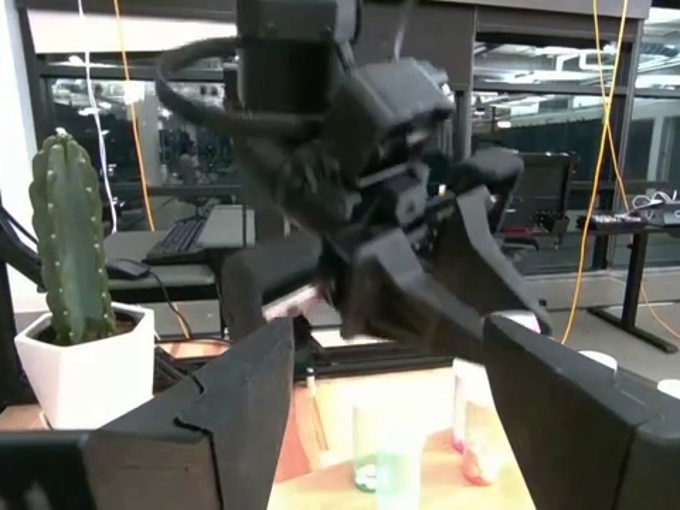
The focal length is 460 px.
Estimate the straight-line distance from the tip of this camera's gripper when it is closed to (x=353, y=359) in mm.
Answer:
641

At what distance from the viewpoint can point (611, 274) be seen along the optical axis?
13.644 ft

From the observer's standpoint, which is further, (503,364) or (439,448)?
(439,448)

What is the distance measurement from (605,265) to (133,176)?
435.9cm

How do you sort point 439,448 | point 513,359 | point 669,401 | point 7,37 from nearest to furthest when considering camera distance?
point 669,401 < point 513,359 < point 439,448 < point 7,37

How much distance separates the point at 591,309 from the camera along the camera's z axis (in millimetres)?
3314

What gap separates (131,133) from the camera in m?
3.65

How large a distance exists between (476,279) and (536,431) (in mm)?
152

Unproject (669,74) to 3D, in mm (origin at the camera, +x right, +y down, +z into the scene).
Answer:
(3102, -1700, 4189)

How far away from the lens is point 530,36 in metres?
3.86

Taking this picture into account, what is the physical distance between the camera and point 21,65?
3401mm

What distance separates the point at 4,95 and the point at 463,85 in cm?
339.5

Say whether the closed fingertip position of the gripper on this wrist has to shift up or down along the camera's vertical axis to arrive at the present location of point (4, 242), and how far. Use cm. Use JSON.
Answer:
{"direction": "up", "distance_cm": 3.4}

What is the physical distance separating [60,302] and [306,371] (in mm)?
336

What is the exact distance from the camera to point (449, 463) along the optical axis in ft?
0.97

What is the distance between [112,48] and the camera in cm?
354.1

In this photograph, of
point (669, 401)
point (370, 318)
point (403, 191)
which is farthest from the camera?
point (403, 191)

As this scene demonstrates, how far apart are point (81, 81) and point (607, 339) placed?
4.20 m

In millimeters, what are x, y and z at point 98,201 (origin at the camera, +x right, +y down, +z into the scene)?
(-266, -59, 511)

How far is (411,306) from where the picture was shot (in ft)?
0.65

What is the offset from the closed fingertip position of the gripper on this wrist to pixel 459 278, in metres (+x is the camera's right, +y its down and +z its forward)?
(0.047, -0.007, 0.122)

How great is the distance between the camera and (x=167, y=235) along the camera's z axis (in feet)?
4.53

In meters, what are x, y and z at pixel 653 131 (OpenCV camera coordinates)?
(3.016, -1.190, 4.285)

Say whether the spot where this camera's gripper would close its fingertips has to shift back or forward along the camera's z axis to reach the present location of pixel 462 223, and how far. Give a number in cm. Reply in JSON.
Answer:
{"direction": "forward", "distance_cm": 12.5}

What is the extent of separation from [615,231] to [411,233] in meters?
2.88

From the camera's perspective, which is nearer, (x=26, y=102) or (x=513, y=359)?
(x=513, y=359)

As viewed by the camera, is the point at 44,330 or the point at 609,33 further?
the point at 609,33
